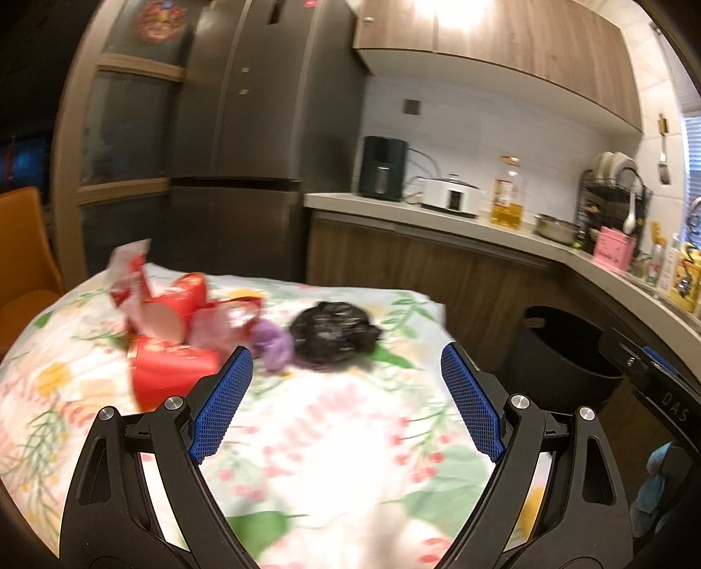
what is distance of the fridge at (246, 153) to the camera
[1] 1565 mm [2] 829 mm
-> 2
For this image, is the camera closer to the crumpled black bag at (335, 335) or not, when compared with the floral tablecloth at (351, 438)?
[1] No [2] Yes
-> 1
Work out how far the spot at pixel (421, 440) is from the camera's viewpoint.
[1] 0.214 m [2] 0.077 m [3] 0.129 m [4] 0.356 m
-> 1
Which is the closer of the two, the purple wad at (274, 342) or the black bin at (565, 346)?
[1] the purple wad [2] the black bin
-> 1
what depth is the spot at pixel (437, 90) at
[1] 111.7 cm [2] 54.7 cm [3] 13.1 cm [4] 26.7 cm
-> 1
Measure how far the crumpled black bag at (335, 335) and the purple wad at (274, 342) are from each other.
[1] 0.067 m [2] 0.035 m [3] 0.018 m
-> 1
